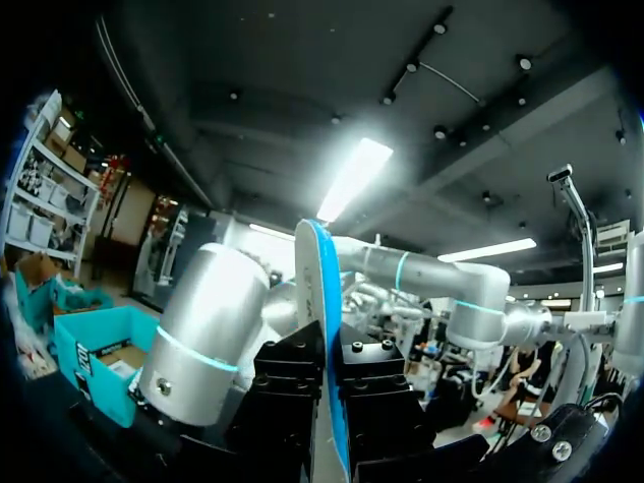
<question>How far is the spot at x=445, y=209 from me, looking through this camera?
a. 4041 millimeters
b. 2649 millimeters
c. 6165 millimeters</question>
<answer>b</answer>
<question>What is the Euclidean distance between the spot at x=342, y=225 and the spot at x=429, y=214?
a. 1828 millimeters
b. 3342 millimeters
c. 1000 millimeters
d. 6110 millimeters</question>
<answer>a</answer>
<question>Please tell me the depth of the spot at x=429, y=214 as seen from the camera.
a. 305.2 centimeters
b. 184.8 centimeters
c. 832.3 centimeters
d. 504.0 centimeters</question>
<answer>a</answer>
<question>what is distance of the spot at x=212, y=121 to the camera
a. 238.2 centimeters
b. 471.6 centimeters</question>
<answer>a</answer>
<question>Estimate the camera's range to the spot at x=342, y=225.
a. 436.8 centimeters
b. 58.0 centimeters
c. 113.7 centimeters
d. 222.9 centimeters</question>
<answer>a</answer>
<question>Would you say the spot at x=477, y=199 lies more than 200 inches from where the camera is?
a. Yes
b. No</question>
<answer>b</answer>
